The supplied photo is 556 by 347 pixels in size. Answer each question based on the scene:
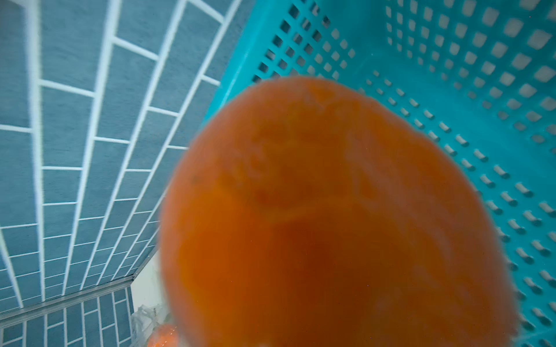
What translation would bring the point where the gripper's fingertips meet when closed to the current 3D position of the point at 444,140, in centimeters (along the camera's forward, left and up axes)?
(6.4, -13.2, 8.1)

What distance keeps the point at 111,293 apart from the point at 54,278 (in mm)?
284

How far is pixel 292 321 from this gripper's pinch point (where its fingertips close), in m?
0.037

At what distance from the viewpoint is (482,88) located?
13.3cm

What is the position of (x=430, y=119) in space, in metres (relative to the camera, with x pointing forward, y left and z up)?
(0.165, -0.126, 0.048)

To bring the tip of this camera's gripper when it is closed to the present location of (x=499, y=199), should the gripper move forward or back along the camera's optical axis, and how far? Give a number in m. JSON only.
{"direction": "forward", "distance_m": 0.044}

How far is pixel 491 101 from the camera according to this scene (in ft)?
0.437

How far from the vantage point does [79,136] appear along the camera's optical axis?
0.239 metres

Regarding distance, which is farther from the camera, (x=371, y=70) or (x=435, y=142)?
(x=371, y=70)

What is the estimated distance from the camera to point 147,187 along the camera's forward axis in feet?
1.232

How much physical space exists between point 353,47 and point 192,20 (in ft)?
0.496

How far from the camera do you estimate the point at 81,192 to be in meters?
0.315

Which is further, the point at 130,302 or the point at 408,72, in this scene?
the point at 130,302

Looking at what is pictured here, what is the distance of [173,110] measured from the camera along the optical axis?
10.32 inches

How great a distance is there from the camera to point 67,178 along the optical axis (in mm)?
283

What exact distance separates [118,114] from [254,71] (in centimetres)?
18.8

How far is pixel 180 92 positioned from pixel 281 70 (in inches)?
5.72

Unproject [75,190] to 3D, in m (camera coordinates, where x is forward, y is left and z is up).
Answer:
(0.307, 0.323, -0.016)

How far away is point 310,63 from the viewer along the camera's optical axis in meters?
0.178

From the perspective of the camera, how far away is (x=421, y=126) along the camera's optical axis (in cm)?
16.9

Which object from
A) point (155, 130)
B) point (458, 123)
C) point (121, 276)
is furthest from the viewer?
point (121, 276)

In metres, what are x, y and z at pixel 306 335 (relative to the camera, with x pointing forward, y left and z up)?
(0.065, -0.008, -0.049)

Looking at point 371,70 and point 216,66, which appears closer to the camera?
point 371,70

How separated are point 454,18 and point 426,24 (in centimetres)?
2.0

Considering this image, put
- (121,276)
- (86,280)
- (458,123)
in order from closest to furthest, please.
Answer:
(458,123)
(86,280)
(121,276)

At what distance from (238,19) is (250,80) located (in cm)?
7.7

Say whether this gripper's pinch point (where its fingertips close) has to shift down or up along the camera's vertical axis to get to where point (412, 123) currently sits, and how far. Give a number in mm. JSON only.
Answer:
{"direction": "up", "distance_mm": 97}
